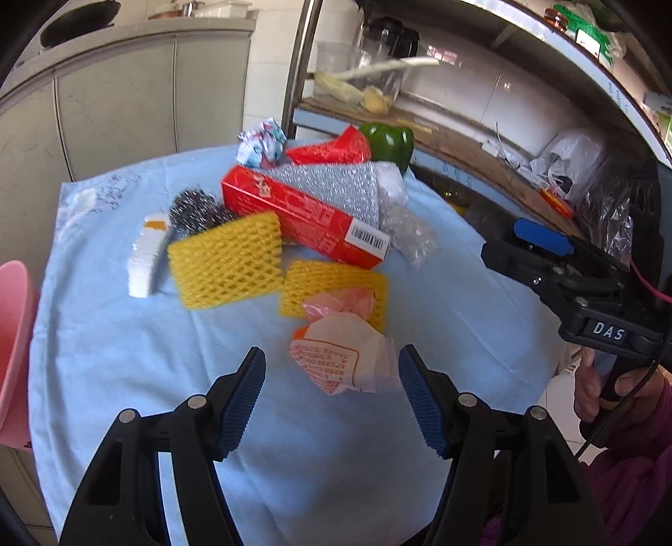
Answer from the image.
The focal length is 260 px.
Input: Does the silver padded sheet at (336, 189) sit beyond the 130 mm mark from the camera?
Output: Yep.
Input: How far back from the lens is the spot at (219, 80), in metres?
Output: 0.654 m.
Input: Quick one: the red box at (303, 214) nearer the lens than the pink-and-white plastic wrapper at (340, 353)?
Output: Nope.
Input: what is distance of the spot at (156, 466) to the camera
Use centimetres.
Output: 5.4 cm.
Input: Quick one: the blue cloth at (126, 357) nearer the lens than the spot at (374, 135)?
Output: Yep.
